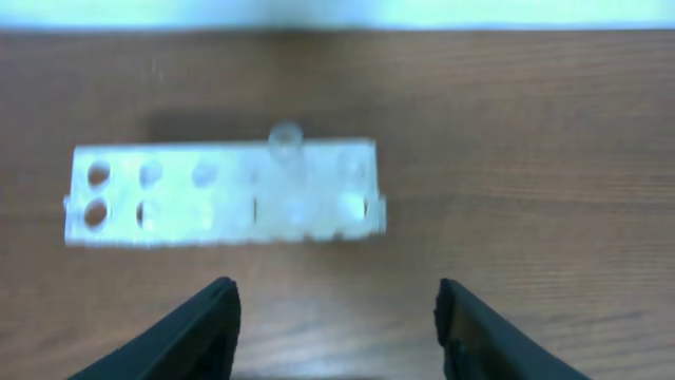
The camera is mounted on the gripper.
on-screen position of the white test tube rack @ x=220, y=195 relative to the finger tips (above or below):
Above.
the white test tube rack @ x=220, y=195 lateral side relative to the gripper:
Left.
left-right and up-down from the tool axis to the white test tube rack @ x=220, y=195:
Left: 7.2 cm; down: 2.6 cm.
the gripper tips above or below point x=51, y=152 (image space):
Below.
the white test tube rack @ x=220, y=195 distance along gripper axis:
10.9 cm.
